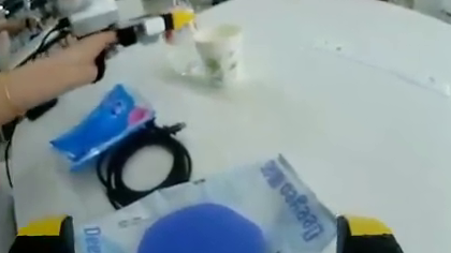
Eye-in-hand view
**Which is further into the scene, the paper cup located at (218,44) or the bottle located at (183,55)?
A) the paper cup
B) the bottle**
B

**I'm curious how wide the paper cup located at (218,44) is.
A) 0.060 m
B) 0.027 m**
A

